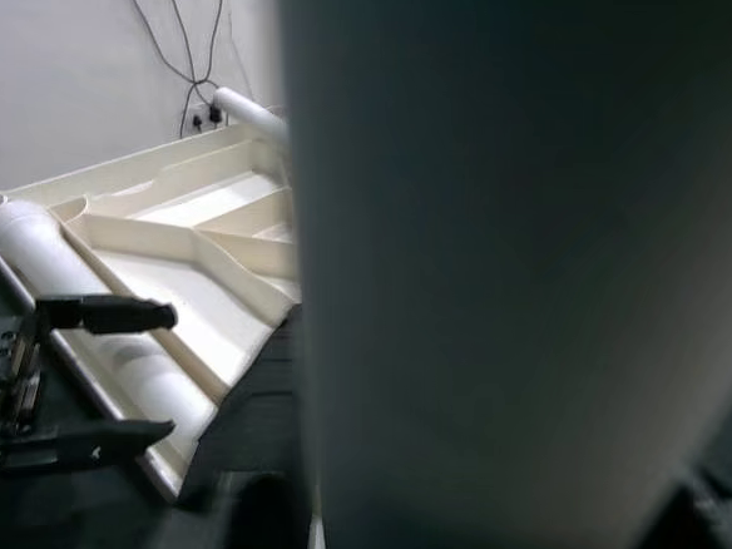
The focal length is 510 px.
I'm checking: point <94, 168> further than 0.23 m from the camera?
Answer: Yes.
